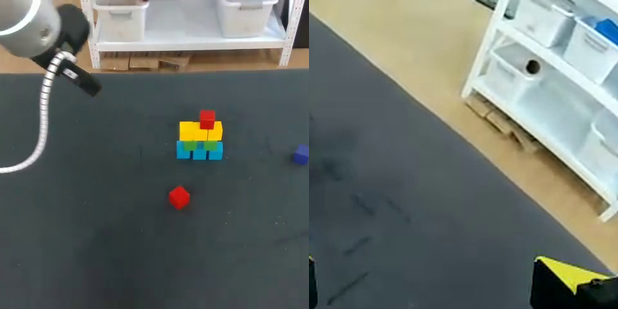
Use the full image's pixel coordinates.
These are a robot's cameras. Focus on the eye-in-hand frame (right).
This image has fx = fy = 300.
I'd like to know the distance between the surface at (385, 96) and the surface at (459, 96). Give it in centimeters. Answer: 138
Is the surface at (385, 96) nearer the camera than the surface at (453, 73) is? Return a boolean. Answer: True
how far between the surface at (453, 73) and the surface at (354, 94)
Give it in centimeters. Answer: 159
